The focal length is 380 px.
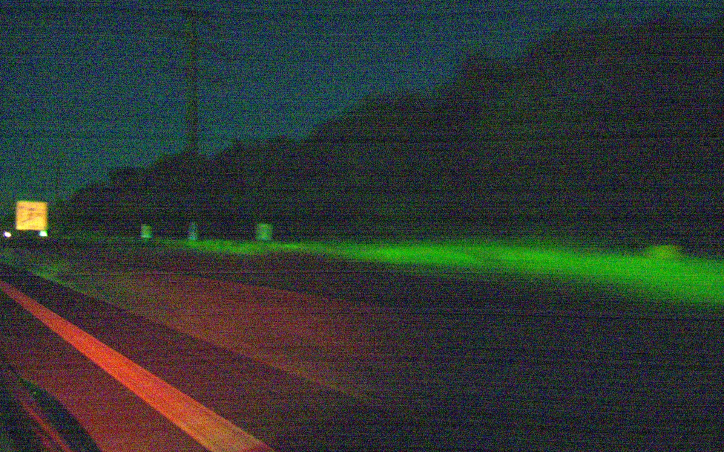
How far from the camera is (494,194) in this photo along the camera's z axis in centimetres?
2469

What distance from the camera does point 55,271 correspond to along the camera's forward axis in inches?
455

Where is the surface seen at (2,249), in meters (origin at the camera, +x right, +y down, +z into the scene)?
(-18.81, 1.27, 20.02)

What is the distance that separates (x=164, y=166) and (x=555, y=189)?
67.8 meters

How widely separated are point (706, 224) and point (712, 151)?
4.87 metres

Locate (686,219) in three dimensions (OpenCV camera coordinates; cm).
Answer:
(1602, -26, 1828)

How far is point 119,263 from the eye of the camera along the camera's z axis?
334 inches

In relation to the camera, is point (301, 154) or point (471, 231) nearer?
point (471, 231)

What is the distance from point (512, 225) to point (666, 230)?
8595 millimetres

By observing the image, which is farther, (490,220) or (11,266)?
(490,220)

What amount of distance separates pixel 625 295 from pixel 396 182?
2943 cm

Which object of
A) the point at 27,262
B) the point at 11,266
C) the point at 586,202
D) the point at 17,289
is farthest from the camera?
the point at 586,202

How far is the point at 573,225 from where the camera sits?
913 inches

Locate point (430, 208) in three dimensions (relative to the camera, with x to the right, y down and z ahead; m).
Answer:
(5.71, -1.25, 29.15)

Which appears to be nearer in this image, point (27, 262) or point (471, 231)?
point (27, 262)

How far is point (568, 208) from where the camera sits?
24.0 metres

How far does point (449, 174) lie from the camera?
31067 mm

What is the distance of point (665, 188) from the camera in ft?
61.8

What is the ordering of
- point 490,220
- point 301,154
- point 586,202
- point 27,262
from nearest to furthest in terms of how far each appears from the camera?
point 27,262
point 586,202
point 490,220
point 301,154

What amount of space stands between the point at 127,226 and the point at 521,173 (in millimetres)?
64647

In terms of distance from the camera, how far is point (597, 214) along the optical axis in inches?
863

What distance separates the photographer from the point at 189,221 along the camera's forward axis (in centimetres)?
5003

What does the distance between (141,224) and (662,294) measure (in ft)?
237
